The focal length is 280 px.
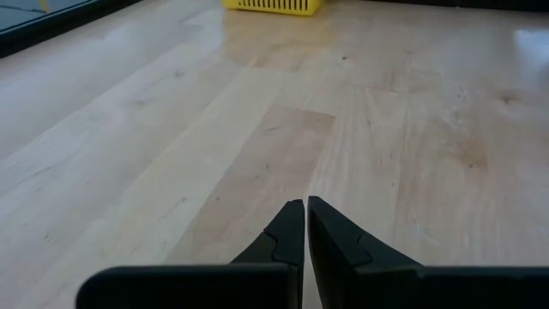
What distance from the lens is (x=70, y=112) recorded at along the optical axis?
0.211 metres

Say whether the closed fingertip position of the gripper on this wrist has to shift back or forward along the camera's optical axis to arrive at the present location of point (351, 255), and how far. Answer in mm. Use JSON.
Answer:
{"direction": "back", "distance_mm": 47}

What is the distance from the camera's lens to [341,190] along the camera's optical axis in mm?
147

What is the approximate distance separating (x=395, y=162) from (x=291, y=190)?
2.52 inches

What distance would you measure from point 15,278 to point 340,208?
0.149 m

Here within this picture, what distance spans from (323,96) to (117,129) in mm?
151

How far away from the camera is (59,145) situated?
0.598 feet

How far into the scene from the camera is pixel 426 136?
17.7 centimetres

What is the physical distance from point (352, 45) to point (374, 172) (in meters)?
0.176

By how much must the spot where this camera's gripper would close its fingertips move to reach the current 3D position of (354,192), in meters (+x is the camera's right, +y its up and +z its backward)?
(0.031, 0.001, -0.037)

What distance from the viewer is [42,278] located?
11.8 cm

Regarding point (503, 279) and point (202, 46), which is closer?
point (503, 279)

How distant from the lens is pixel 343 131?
0.601 ft

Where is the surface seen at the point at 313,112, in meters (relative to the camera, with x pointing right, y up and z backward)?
(0.026, 0.032, -0.199)

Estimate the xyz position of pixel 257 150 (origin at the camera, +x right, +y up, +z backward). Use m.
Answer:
(-0.012, 0.004, -0.173)

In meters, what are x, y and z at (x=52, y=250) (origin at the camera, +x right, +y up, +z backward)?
(-0.104, -0.043, -0.128)

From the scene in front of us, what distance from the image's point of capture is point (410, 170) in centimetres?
15.7

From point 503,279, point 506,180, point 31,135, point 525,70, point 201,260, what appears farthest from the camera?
point 525,70

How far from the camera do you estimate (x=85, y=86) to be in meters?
0.239

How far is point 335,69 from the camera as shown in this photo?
0.247 meters

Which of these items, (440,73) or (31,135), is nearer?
(31,135)

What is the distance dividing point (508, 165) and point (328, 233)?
144 mm

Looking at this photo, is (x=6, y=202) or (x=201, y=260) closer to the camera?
(x=201, y=260)

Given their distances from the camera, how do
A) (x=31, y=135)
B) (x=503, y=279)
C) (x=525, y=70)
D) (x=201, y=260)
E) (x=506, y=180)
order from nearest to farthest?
1. (x=503, y=279)
2. (x=201, y=260)
3. (x=506, y=180)
4. (x=31, y=135)
5. (x=525, y=70)

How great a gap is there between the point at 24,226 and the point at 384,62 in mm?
281

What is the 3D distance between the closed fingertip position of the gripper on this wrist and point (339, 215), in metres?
0.025

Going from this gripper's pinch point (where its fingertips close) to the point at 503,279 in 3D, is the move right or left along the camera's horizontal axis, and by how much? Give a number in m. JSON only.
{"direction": "right", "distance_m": 0.019}
